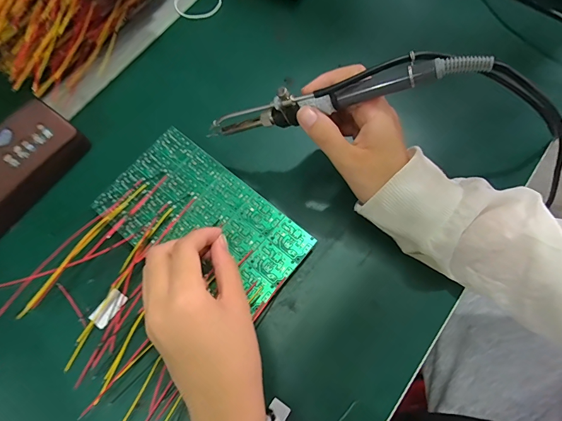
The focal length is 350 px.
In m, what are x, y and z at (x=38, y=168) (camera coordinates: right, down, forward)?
(-0.216, -0.037, 0.317)

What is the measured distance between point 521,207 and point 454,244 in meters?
0.06

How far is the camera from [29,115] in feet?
1.06

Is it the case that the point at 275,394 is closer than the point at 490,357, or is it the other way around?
the point at 275,394

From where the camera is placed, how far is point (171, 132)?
13.07 inches

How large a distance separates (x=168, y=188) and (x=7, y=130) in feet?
0.49

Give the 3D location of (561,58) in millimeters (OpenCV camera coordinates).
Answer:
(277, -150, 349)

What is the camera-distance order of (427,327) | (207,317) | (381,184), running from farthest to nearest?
1. (427,327)
2. (381,184)
3. (207,317)

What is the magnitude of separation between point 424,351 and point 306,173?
0.590 feet

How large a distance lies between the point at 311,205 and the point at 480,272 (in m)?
0.14

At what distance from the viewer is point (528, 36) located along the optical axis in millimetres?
359

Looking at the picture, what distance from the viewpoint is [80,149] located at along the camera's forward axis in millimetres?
338

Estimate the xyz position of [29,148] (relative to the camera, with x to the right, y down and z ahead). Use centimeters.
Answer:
(-22.0, -5.4, 31.2)

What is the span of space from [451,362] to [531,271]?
0.19 metres

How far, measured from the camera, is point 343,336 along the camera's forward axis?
0.29m

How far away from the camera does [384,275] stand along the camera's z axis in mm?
301

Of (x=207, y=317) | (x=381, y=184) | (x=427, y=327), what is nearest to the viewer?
(x=207, y=317)

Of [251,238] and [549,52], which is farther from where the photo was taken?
[549,52]

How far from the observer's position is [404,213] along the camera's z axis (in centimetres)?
26.2

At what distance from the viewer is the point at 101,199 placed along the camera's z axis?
12.37 inches

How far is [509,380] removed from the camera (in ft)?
1.16

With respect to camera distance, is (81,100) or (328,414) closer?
(328,414)

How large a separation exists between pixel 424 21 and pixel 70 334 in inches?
18.91
